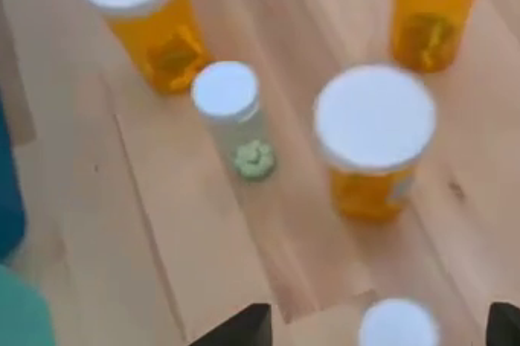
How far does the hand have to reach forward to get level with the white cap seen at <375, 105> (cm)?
9.2 centimeters.
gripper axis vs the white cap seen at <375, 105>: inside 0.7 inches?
No.
